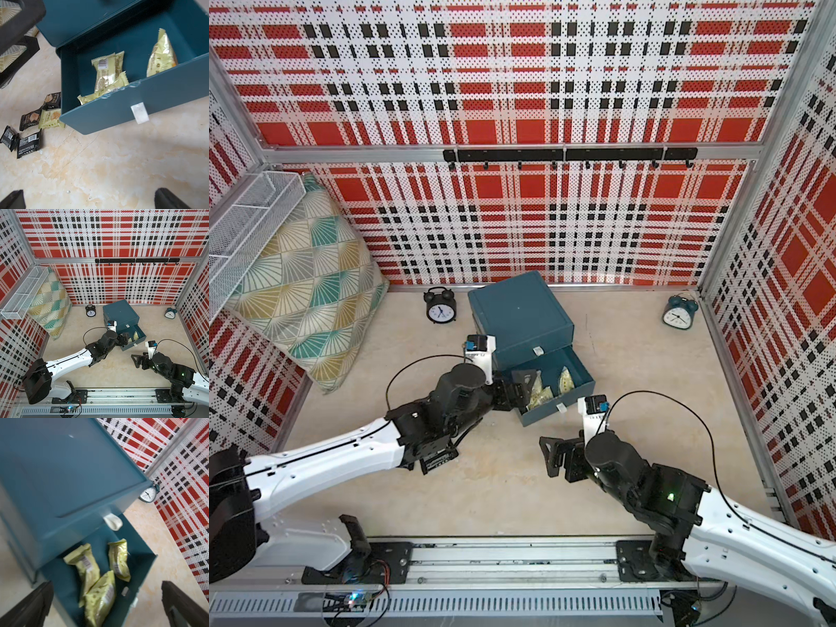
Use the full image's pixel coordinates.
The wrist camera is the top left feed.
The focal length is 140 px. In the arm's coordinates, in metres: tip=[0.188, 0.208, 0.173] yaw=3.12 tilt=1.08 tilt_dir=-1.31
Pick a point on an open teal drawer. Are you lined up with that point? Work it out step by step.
Open teal drawer: at (169, 84)
Spot straight below the gripper: (135, 208)
Error right in the image ≈ 0.074 m
Error up in the image ≈ 0.102 m
Image right, in the arm's axes = (cos(yaw), sin(yaw)) = (cos(3.12), sin(3.12)) = (-1.000, 0.022)
Image up, in the arm's axes = (-sin(yaw), cos(yaw)) = (-0.022, -1.000)
Move = error right * image right + error up * image up = 0.074 * (-1.000, 0.022) + 0.102 * (-0.022, -1.000) = (-0.076, -0.100) m
Goal = tip + move = (0.188, 0.208) + (-0.076, -0.100) = (0.112, 0.108) m
Distance to move = sqrt((-0.076)^2 + (-0.100)^2) = 0.126 m
Lined up (within 0.02 m)? 0.126 >= 0.02, so no
